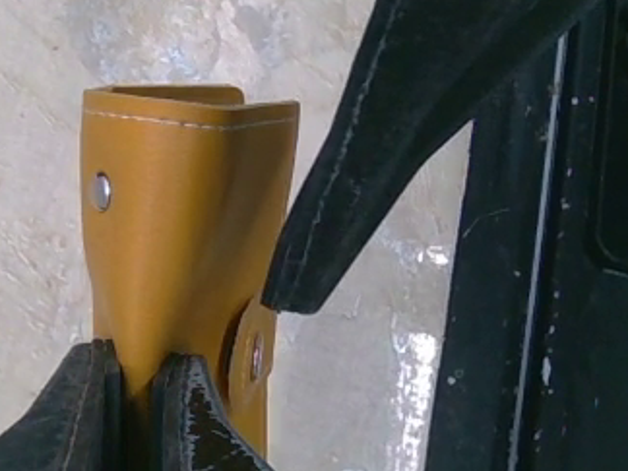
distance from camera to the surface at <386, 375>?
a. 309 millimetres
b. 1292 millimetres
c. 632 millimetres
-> a
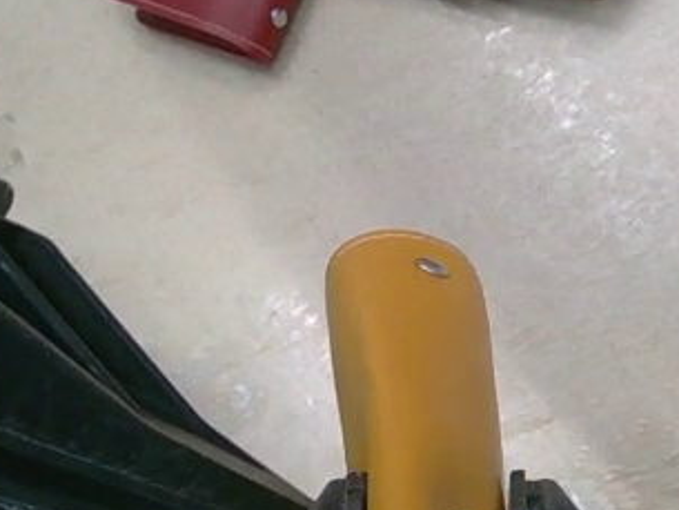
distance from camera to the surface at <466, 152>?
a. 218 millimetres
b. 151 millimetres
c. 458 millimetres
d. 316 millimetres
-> d
